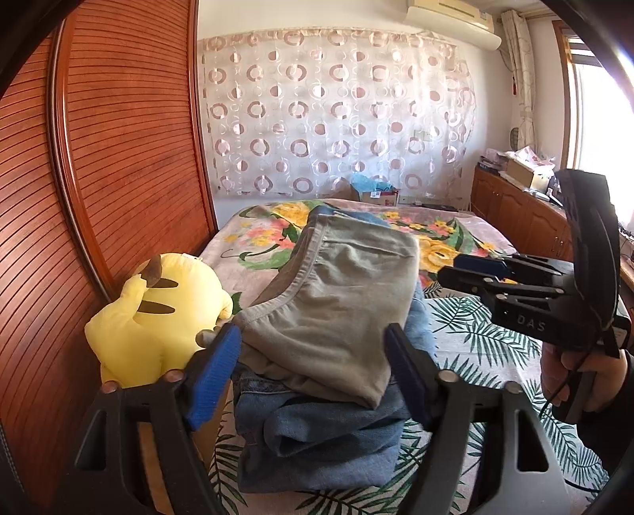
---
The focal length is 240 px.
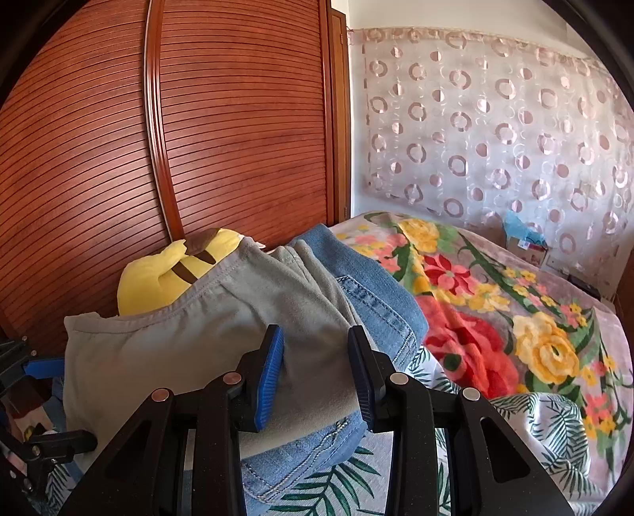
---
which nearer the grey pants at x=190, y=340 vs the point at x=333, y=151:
The grey pants at x=190, y=340
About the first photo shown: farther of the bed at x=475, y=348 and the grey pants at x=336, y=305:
The bed
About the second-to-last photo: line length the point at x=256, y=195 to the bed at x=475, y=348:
1977 mm
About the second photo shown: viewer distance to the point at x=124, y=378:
116 mm
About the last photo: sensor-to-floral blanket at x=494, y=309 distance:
621 mm
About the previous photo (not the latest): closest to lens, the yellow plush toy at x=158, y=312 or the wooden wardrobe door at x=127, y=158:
The yellow plush toy
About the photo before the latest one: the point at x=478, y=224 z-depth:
1159 mm
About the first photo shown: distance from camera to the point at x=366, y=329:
177 mm
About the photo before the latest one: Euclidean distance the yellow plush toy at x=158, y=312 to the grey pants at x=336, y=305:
379 mm
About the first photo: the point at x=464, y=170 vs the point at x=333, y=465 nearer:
The point at x=333, y=465
